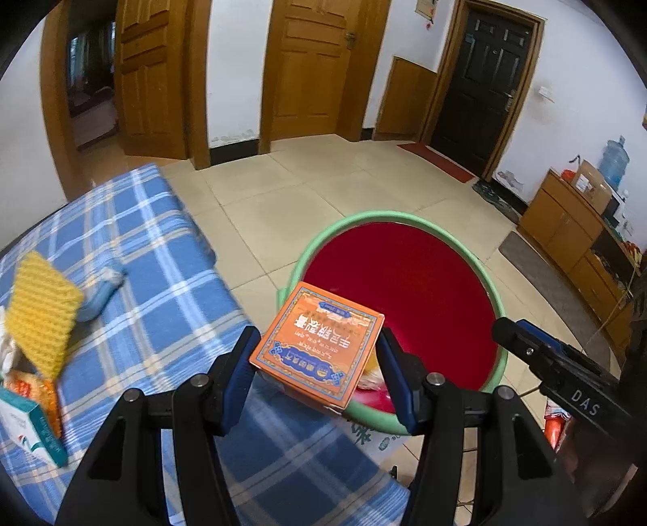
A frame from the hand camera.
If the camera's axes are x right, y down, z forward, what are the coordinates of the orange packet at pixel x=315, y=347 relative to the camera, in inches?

[-0.1, 1.3, 3.9]

